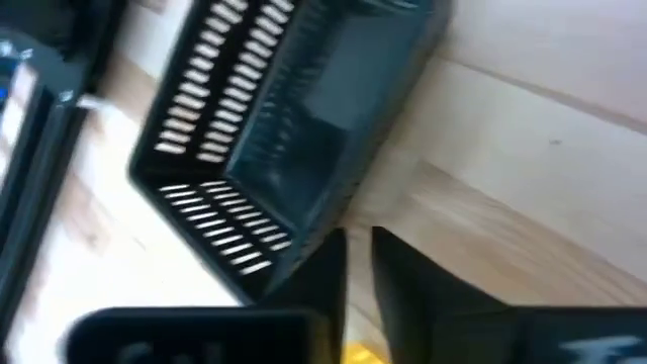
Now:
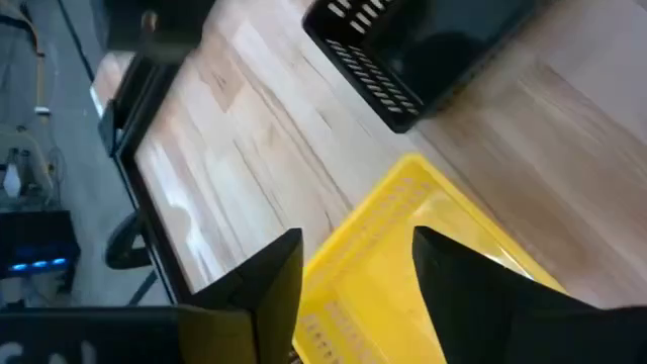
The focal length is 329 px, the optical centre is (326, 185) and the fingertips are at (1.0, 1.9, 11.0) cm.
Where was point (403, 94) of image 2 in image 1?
[279, 228]
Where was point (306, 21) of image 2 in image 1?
[131, 174]
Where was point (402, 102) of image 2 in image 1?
[273, 246]
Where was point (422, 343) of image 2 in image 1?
out of view
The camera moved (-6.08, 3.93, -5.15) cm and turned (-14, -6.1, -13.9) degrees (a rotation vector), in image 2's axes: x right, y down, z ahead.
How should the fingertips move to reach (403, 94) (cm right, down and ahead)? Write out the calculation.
Match in image 1: (279, 228)
Lens distortion: small
With the camera's turn undone = (279, 228) rotated by (14, 6.1, 13.9) degrees = (315, 140)
Shift in x = 315 − 403 = -88 px
Pixels from centre = 315 − 326 = -11 px
Depth = (focal length × move right − pixels from centre × move ahead) ÷ shift = (329 × (-6.08) − (-11) × (-5.15)) ÷ (-88) = (-2000.32 − 56.65) ÷ (-88) = -2056.97 ÷ (-88) = 23.4 cm
Right of the camera = (x − centre x) × depth ÷ focal length = (403 − 326) × 23.4 ÷ 329 = 5.5 cm
Down from the camera = (y − centre y) × depth ÷ focal length = (94 − 185) × 23.4 ÷ 329 = -6.5 cm
Offset = (right, down, depth) − fingertips = (5.5, -6.5, 23.4) − (1.0, 1.9, 11.0) = (4.5, -8.4, 12.4) cm
Would closing now pinch that exact spot? no
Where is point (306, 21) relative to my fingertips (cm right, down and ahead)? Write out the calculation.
Match in image 1: (131, 174)
Lens distortion: small
With the camera's turn undone = (131, 174) rotated by (14, 6.1, 13.9) degrees = (184, 51)
Shift in x = 184 − 306 = -122 px
Pixels from centre = 184 − 326 = -142 px
Depth = (focal length × move right − pixels from centre × move ahead) ÷ shift = (329 × (-6.08) − (-142) × (-5.15)) ÷ (-122) = (-2000.32 − 731.3) ÷ (-122) = -2731.62 ÷ (-122) = 22.4 cm
Right of the camera = (x − centre x) × depth ÷ focal length = (306 − 326) × 22.4 ÷ 329 = -1.4 cm
Down from the camera = (y − centre y) × depth ÷ focal length = (21 − 185) × 22.4 ÷ 329 = -11.2 cm
Offset = (right, down, depth) − fingertips = (-1.4, -11.2, 22.4) − (1.0, 1.9, 11.0) = (-2.4, -13.1, 11.4) cm
Would closing now pinch that exact spot? no
